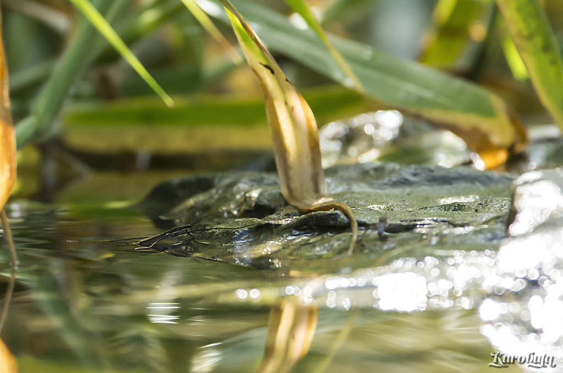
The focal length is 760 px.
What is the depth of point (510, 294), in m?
0.131
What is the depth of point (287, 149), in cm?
15.4
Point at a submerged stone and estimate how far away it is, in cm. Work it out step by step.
Position in the image: (327, 233)
Endpoints: (149, 216), (507, 208)
Size in pixels = sqrt((507 - 149)**2 + (216 - 208)**2) = 358 px
Real size ~ 7.5 cm
Depth = focal length * real size / size in pixels = 760 * 7.5 / 358 = 15.9 cm
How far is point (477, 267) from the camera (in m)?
0.135
